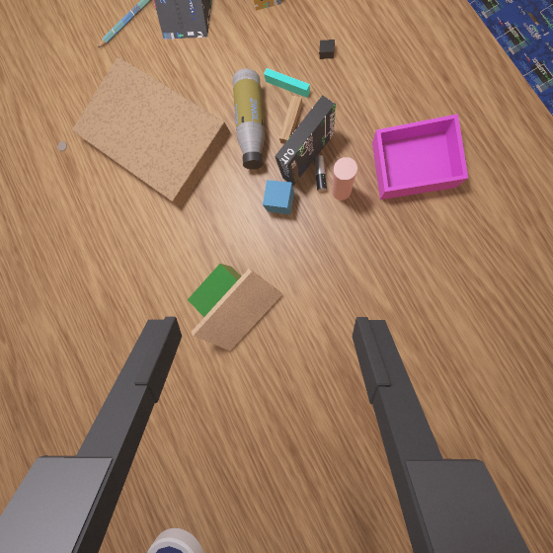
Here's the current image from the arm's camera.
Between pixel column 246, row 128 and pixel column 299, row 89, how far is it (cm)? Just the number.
10.7
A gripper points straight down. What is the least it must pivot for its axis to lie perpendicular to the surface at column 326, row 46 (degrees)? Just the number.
2
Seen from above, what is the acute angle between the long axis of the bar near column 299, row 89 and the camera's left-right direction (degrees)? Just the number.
27
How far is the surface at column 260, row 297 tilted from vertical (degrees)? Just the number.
40
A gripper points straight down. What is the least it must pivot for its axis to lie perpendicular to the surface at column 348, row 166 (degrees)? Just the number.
0
